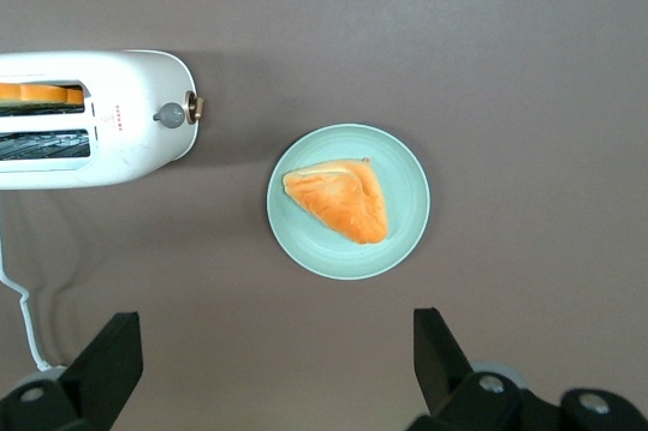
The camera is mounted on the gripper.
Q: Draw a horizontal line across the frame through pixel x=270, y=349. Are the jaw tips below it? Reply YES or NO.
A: NO.
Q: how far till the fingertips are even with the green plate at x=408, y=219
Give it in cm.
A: 41.9 cm.
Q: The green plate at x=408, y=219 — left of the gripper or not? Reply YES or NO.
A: NO.
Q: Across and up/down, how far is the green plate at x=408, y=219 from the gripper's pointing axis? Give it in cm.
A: 13.0 cm to the right / 9.1 cm down.
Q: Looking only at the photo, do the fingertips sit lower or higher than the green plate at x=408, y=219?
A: Lower.
